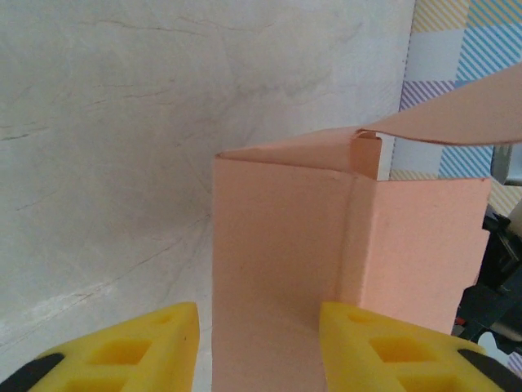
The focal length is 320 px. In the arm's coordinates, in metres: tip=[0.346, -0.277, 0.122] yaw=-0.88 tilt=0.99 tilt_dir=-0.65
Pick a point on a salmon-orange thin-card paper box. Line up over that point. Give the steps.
Salmon-orange thin-card paper box: at (311, 232)
Going straight down, the gripper lands at: (77, 243)
Error right in the image ≈ 0.010 m
Error up in the image ≈ 0.025 m
Image right, in the arm's axes = (cos(yaw), sin(yaw)) = (cos(-0.88), sin(-0.88)) = (0.637, -0.771)
Image up, in the arm's axes = (-sin(yaw), cos(yaw)) = (0.771, 0.637)
Move = error right × image right + error up × image up = 0.010 × (0.637, -0.771) + 0.025 × (0.771, 0.637) = (0.026, 0.008) m
Goal = tip + move = (0.346, -0.277) + (0.026, 0.008) = (0.372, -0.269) m
Length of the move = √(0.026² + 0.008²) = 0.027 m
Lined up already (within 0.02 m)? 0.027 ≥ 0.02, so no
